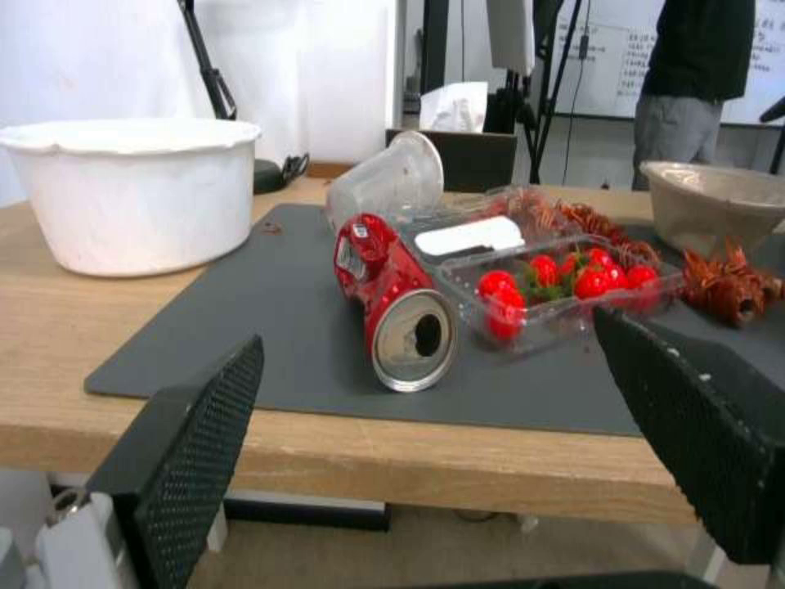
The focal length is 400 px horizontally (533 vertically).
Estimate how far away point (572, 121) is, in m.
2.729
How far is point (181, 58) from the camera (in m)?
0.777
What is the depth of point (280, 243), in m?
0.457
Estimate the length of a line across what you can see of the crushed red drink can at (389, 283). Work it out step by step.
True size ≈ 13.1 cm
Edges: (362, 215), (431, 384)
Apparent size = √((431 − 362)² + (384 − 215)²) = 183 px
